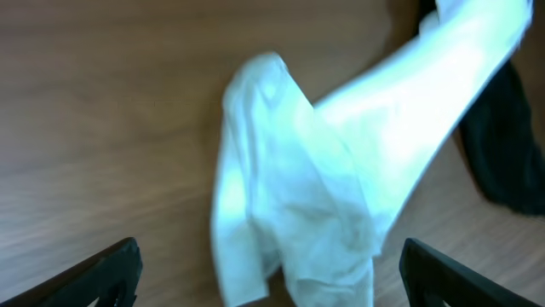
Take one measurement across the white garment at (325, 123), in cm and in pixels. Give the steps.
Physical size ≈ 22.4 cm
Opposite edges: (237, 74), (420, 177)
Size in the image = sqrt((420 - 237)^2 + (177 - 74)^2) = 210 px
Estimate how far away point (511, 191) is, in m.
0.360
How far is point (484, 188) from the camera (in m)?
0.368
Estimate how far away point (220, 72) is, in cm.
25.5
